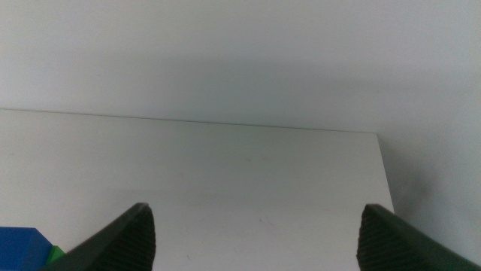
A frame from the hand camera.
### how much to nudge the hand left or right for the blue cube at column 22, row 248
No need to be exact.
Left: 26 cm

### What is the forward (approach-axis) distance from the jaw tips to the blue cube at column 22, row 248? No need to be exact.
22 cm

